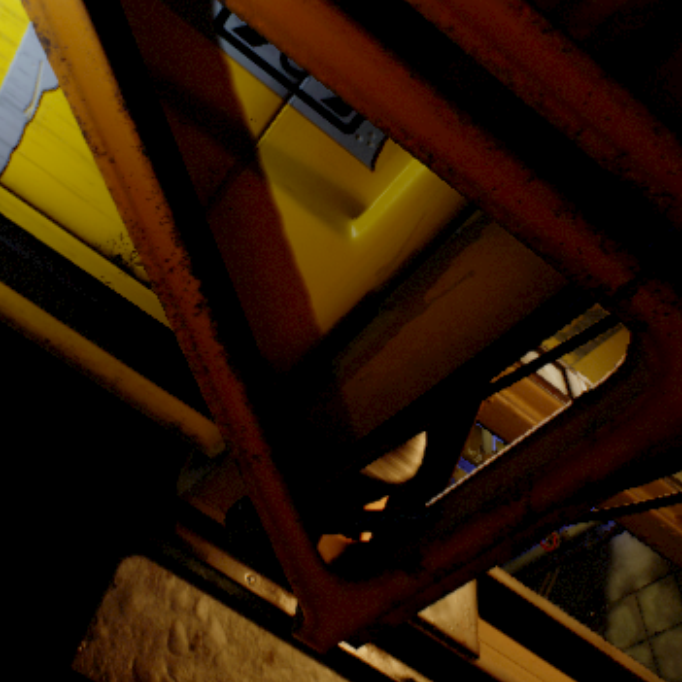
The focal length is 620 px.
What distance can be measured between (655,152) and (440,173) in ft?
0.96

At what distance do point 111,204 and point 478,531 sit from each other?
3.21 ft

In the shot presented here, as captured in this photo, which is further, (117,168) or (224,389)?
(224,389)

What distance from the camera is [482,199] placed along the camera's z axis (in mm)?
913

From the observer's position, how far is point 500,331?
1235mm

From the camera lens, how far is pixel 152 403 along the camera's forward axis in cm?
148

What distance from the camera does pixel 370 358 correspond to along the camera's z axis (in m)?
1.32

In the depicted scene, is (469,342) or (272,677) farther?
(272,677)

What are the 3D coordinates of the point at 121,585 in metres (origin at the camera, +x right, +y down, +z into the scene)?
(-0.64, 0.69, 1.92)

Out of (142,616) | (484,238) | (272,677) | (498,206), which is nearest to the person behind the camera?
(498,206)

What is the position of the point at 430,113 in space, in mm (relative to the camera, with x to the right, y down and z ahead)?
(126, -327, 846)

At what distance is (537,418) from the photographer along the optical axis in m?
4.56

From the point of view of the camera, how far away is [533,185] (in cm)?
89

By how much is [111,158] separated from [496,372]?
2.47ft

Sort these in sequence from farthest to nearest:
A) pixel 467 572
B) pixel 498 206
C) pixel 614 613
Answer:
pixel 614 613 → pixel 467 572 → pixel 498 206

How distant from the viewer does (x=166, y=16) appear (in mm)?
954

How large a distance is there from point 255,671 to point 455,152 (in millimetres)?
1761

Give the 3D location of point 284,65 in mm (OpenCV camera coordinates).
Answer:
(-95, -467, 979)

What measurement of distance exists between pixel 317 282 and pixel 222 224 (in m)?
0.22

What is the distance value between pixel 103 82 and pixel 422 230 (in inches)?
23.4

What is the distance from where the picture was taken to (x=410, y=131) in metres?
0.86

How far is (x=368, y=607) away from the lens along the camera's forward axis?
5.04 feet

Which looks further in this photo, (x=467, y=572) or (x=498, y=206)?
(x=467, y=572)
